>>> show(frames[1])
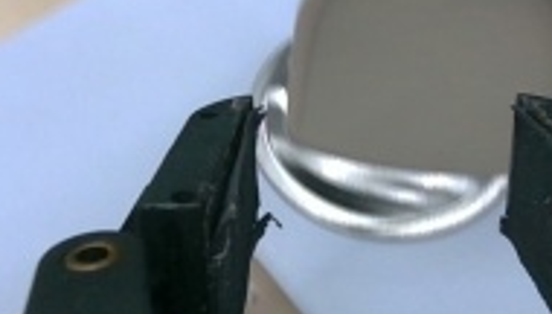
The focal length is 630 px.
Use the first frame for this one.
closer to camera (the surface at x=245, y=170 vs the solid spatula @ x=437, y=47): the surface at x=245, y=170
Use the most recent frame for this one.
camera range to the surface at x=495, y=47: 189 millimeters
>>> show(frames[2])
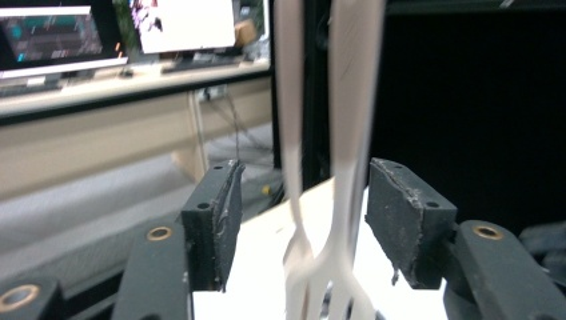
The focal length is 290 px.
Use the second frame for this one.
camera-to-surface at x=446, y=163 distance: 1155 millimeters
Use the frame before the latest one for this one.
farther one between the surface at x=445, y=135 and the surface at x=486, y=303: the surface at x=486, y=303
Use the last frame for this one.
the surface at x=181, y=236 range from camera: 67 millimeters
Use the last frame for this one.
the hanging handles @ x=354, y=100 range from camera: 160 millimeters
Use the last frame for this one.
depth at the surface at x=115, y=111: 1382 millimeters
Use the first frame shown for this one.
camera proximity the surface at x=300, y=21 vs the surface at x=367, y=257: the surface at x=300, y=21
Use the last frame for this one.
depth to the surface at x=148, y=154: 1571 millimeters
